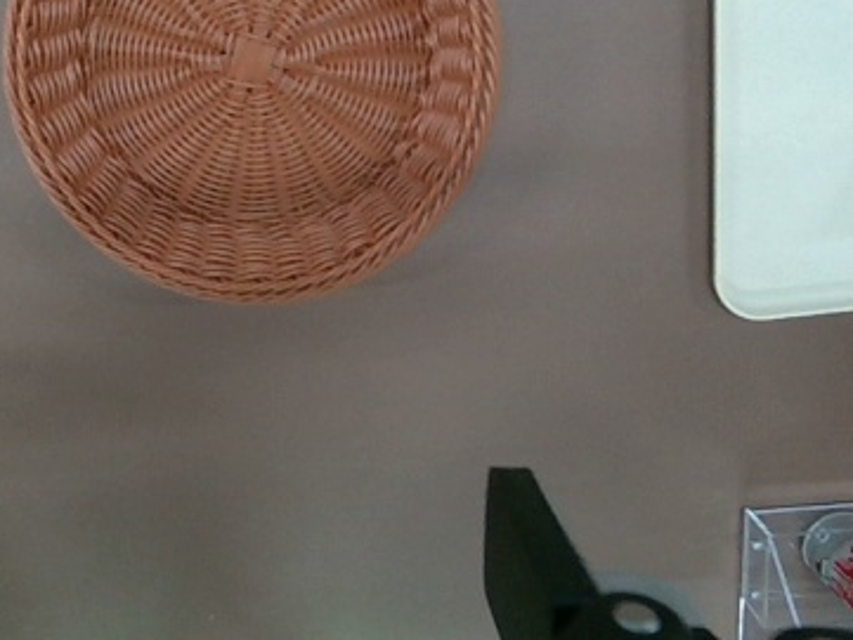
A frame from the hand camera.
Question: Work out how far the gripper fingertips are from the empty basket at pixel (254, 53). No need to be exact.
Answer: That's about 44 centimeters.

